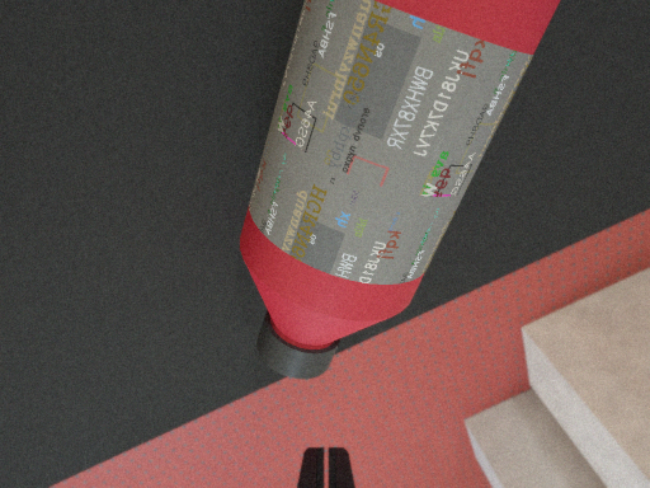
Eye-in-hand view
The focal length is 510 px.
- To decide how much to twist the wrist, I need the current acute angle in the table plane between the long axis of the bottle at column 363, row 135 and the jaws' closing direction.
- 71 deg.
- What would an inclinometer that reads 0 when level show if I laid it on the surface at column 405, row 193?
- 4 deg.
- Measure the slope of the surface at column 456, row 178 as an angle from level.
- 25 deg.
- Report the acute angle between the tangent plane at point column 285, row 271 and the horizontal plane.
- 47 deg.
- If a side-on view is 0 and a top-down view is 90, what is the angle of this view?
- 52 deg.
